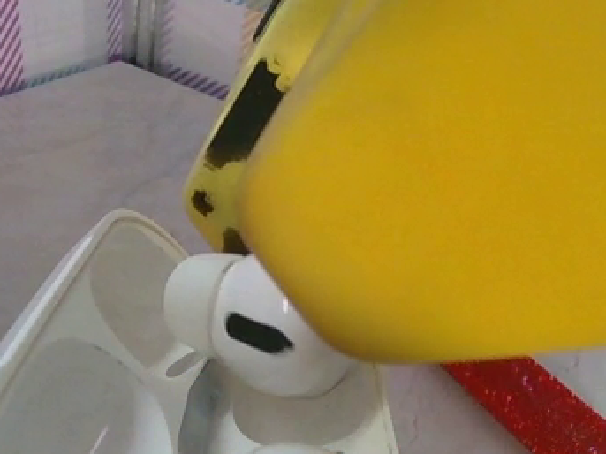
**Question:** Is the spot at (x=50, y=96) in front of the spot at (x=66, y=334), as seen from the camera?
**Answer:** no

**Question:** Where along the depth axis is the spot at (x=55, y=241), counting from the camera? (Unit: centimetres)
**Answer:** 46 cm

**Question:** Tell me how far into the scene the spot at (x=232, y=140) sits, measured from the camera. (Unit: centimetres)
**Answer:** 8 cm

**Question:** Please report the distance between the lens and the spot at (x=87, y=6). (Unit: centimetres)
**Answer:** 75 cm

